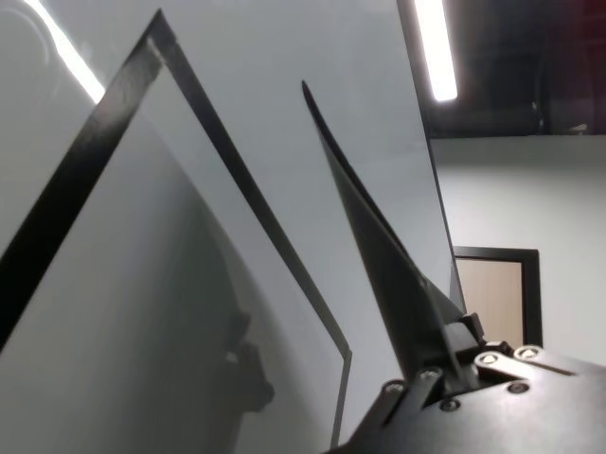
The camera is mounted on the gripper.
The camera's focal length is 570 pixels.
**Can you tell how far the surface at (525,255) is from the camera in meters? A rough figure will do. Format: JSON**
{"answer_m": 2.0}

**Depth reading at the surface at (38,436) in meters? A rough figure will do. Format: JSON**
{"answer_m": 0.2}

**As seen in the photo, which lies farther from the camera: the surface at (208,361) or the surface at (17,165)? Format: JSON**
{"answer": "surface at (208,361)"}

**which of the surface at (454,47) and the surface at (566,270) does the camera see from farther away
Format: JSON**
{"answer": "surface at (454,47)"}

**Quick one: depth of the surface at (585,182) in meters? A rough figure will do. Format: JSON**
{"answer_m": 2.2}

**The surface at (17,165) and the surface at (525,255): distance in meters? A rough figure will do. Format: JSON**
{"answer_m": 2.1}

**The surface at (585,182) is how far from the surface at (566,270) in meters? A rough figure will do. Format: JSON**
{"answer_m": 0.4}

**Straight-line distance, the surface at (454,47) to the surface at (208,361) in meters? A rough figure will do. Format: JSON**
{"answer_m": 2.5}

